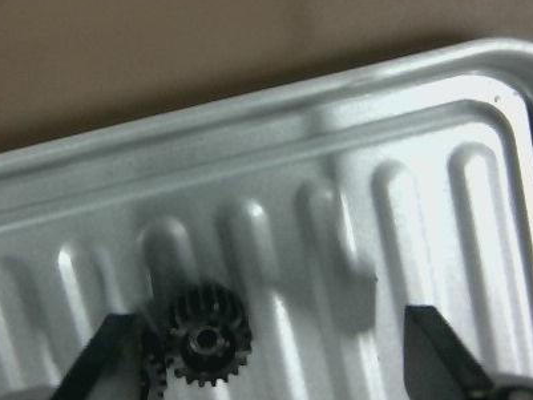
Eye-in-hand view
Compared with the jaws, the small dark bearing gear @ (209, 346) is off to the left.
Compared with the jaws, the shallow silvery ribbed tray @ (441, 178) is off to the right.
